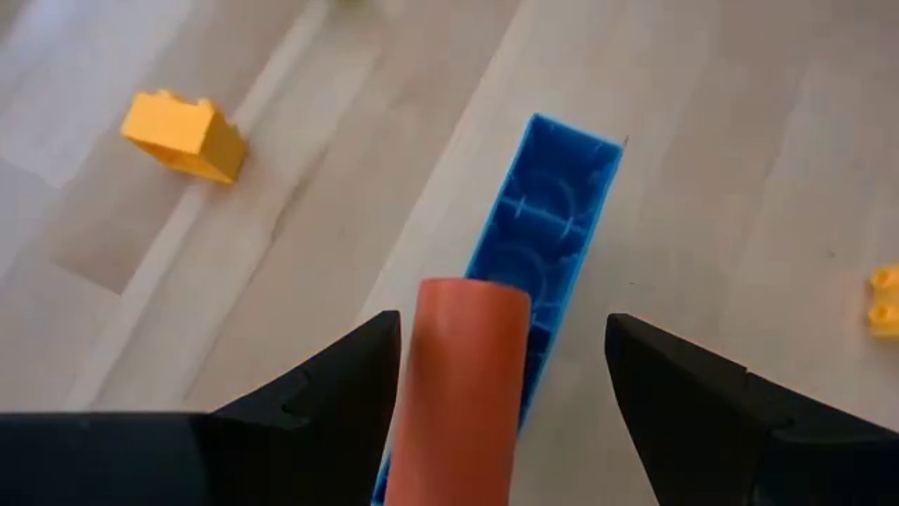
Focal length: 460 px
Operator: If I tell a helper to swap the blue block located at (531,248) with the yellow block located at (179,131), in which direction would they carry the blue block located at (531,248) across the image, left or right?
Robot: Left.
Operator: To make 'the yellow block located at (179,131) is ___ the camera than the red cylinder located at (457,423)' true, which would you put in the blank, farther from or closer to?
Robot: Farther from.
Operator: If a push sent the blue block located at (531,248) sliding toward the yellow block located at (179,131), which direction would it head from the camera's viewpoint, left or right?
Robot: Left.
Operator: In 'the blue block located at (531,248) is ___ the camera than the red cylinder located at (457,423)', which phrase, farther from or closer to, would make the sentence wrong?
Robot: Closer to.
